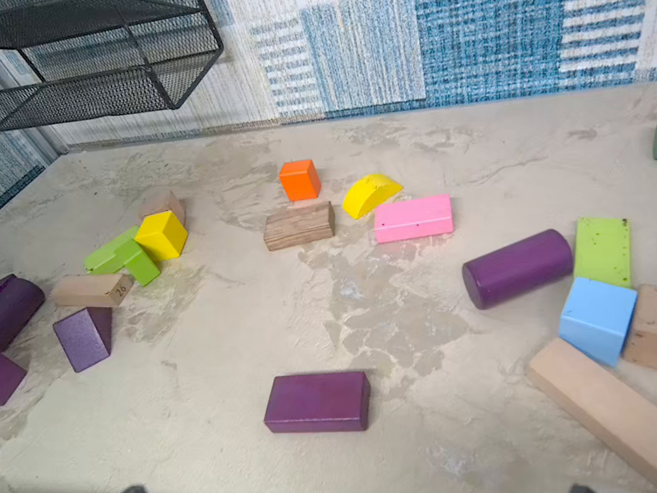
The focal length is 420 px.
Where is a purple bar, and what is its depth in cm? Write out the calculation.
Position in the image: (318, 402)
Edges: (268, 403), (369, 401)
Size in pixels = √((369 - 268)² + (403 - 401)²) = 101 px
Physical size ≈ 6.2 cm
Depth = focal length × physical size / size in pixels = 420 × 6.2 / 101 = 25.8 cm
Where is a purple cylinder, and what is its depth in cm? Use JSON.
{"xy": [517, 268], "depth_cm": 25.4}
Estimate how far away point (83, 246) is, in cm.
45.8
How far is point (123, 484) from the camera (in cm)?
25.9
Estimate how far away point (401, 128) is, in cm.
44.4
